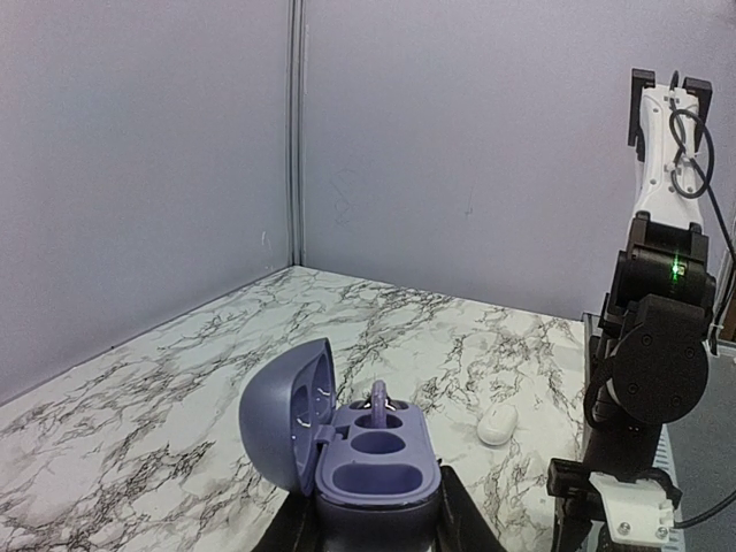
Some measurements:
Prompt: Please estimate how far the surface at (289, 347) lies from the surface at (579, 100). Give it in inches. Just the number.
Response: 27.2

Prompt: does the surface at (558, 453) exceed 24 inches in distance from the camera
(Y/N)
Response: N

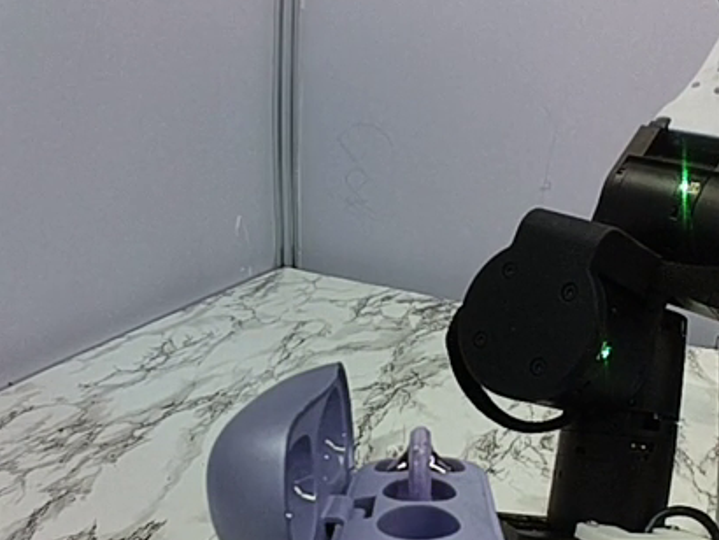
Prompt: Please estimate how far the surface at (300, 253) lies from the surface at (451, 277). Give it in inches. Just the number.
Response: 11.6

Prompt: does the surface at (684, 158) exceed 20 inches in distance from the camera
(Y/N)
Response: N

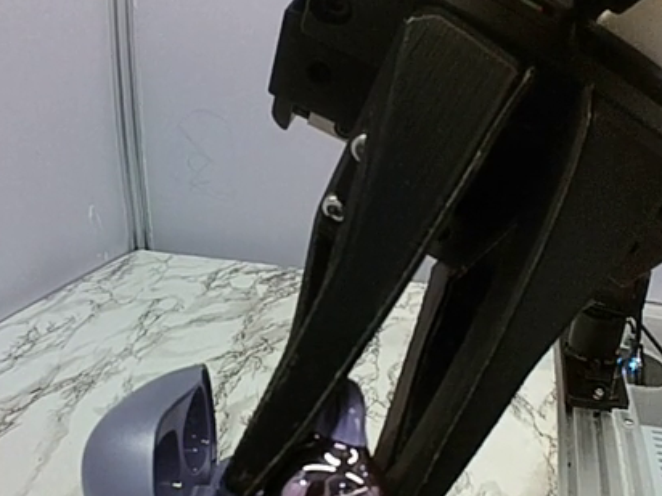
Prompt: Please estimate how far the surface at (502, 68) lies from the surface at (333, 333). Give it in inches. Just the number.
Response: 1.9

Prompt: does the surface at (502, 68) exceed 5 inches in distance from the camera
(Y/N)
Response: N

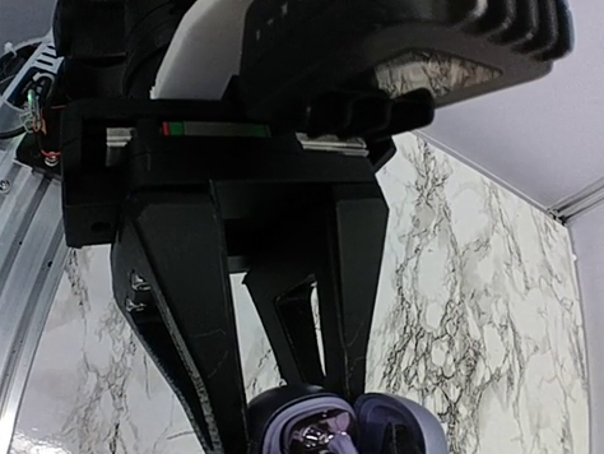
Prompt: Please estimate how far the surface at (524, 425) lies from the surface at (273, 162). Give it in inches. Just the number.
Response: 20.2

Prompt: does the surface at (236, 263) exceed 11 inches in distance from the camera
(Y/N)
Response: N

